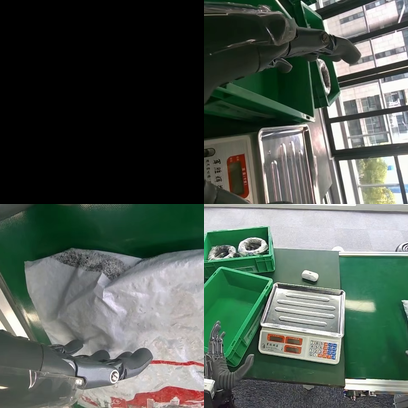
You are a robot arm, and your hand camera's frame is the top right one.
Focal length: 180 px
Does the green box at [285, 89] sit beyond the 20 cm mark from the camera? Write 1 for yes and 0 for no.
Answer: 1
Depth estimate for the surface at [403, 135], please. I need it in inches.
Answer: 80.6 in.
